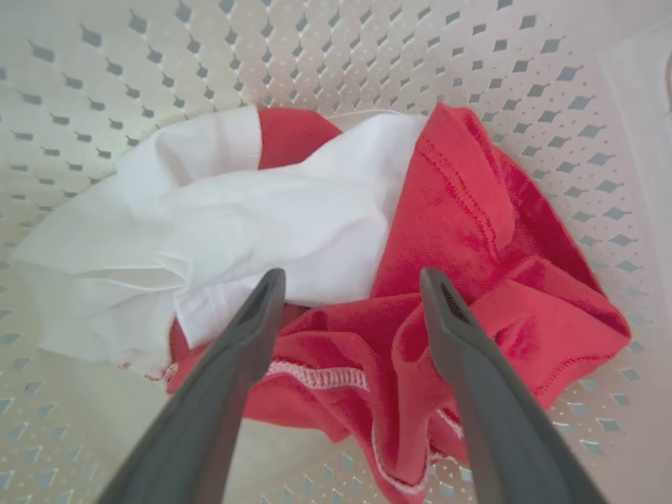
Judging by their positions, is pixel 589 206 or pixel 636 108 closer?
pixel 636 108

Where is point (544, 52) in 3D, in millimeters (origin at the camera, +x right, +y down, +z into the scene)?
(86, -83, 136)

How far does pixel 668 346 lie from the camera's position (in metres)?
0.132

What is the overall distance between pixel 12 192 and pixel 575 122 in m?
0.234

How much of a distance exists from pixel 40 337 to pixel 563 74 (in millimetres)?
257

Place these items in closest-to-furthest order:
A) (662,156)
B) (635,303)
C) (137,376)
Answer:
(662,156) < (635,303) < (137,376)

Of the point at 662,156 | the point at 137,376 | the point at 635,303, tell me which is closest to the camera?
the point at 662,156

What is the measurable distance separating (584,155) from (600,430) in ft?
0.400

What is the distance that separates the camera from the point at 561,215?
164mm

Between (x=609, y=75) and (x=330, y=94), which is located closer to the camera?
(x=609, y=75)

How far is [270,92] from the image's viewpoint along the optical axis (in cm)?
16.4

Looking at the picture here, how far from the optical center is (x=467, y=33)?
14.6 cm

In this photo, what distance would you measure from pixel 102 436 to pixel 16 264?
0.292 ft

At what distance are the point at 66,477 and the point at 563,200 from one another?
0.259 m

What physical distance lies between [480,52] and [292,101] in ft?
0.299

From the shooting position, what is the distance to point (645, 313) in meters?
0.140

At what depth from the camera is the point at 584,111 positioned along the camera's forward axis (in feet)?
0.452

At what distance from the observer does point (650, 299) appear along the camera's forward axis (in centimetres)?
13.8

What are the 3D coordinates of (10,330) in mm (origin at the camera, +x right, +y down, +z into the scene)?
(-139, 33, 144)

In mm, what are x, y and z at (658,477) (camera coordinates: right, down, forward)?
(121, 85, 111)

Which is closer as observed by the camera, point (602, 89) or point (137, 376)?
point (602, 89)

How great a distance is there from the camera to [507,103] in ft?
0.523

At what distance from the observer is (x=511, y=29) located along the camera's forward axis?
13.7 cm
